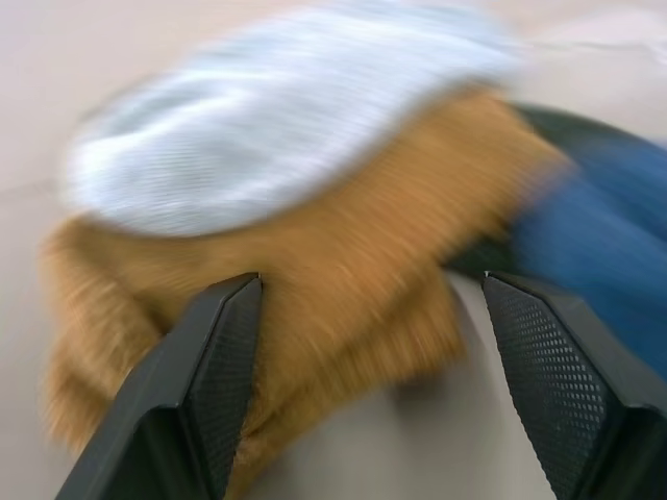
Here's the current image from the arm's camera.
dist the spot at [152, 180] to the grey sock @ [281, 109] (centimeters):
4.1
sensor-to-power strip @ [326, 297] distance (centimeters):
not in frame
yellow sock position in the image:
[312, 271]
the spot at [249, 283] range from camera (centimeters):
9.3
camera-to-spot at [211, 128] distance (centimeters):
10.8
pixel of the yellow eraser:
no yellow eraser in this image
